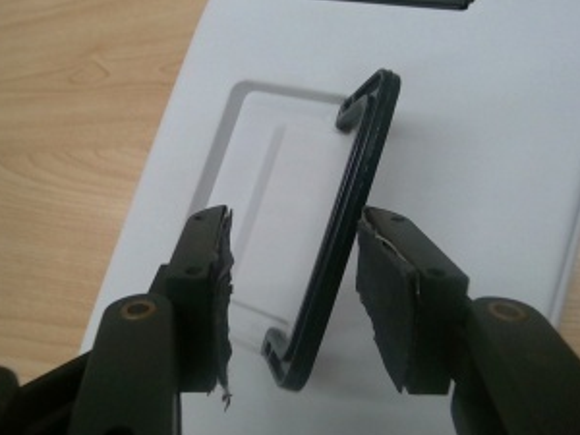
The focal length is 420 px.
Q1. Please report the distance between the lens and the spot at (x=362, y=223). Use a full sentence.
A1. From the look of it, the spot at (x=362, y=223) is 10.3 cm from the camera.

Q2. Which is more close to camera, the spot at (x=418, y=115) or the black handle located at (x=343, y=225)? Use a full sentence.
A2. When the spot at (x=418, y=115) and the black handle located at (x=343, y=225) are compared by distance to the camera, the closer is the black handle located at (x=343, y=225).

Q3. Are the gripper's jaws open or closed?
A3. The gripper is open, with a clear gap between its jaws.

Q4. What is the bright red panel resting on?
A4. The panel is white, not red, and it rests on a light wood-grain surface.

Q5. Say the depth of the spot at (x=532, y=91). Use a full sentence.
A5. The range from the camera to the spot at (x=532, y=91) is 16.5 cm.

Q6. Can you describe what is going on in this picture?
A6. A dark gripper with worn, ragged pads is positioned around a slim black handle. The handle sits on a white panel with a recessed area, and a light wood-grain surface can be seen beneath the panel.

